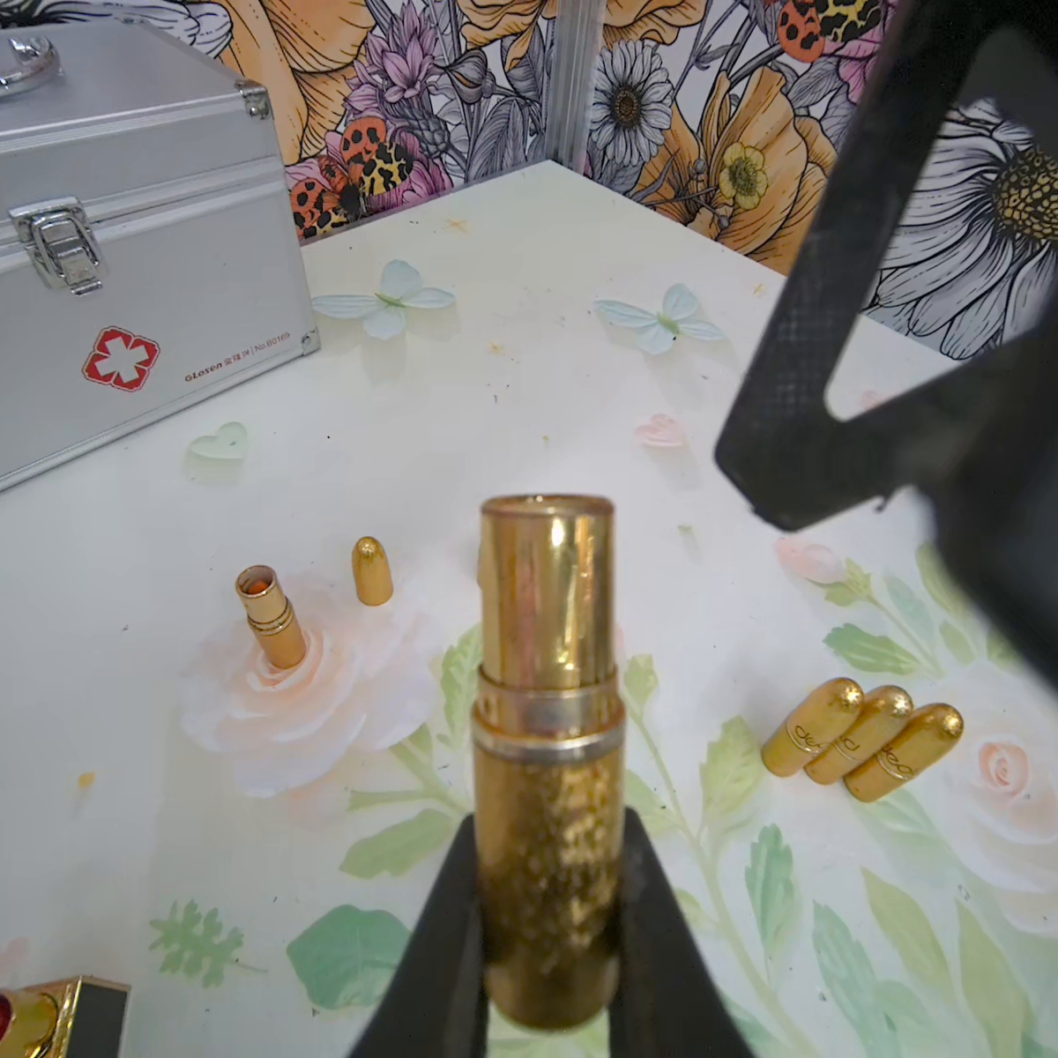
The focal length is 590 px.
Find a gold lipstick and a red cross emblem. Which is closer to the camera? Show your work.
Gold lipstick: at (546, 711), depth ≈ 6.5 cm
Red cross emblem: at (122, 354), depth ≈ 35.2 cm
Compare the depths: 6.5 < 35.2
Closer: gold lipstick
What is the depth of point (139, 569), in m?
0.324
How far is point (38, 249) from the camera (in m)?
0.294
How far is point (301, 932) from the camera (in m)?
0.232
